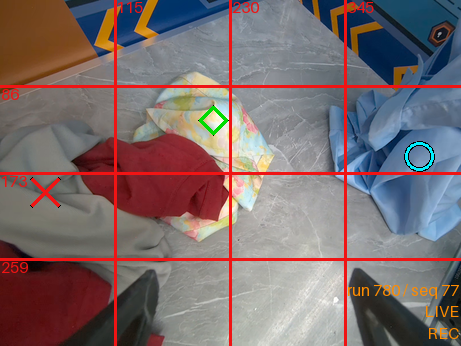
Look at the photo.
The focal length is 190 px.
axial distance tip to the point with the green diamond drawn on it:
198 millimetres.
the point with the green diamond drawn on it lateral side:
Left.
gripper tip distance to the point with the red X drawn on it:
229 millimetres.
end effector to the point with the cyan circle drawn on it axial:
191 millimetres.
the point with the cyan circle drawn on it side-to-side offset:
238 millimetres right.
